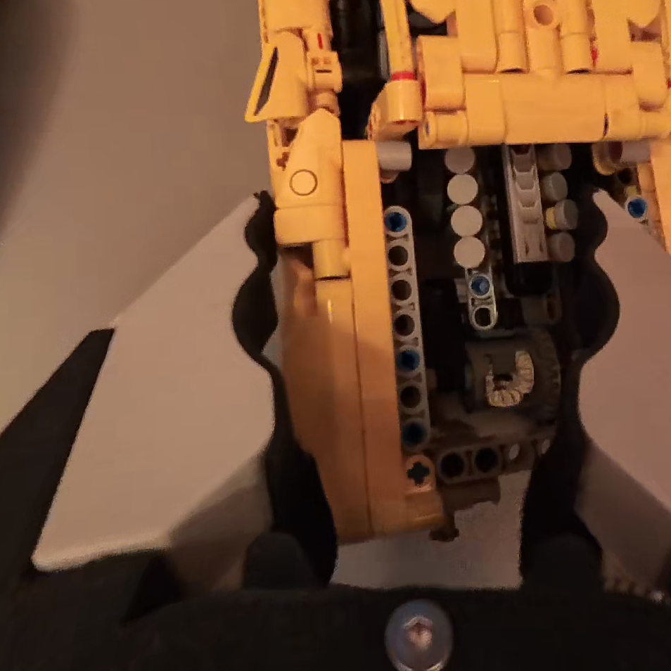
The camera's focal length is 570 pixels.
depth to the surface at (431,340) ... 0.136 m
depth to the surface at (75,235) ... 0.167 m
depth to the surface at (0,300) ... 0.166 m
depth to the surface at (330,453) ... 0.123 m
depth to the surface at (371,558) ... 0.172 m
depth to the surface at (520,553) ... 0.174 m
